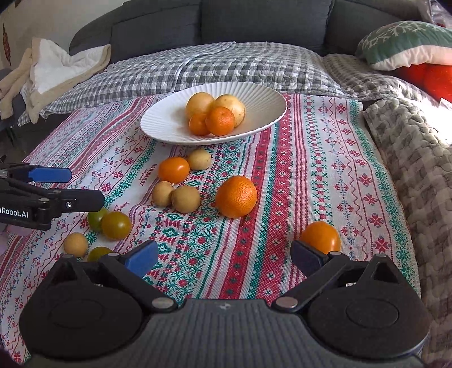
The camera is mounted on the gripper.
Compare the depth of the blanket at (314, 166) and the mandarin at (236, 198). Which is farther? blanket
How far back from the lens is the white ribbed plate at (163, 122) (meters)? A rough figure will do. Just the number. 0.30
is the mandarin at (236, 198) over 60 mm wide no
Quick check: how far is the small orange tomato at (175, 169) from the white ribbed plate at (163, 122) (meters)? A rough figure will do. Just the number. 0.12
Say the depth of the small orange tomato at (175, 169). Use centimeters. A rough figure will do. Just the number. 22
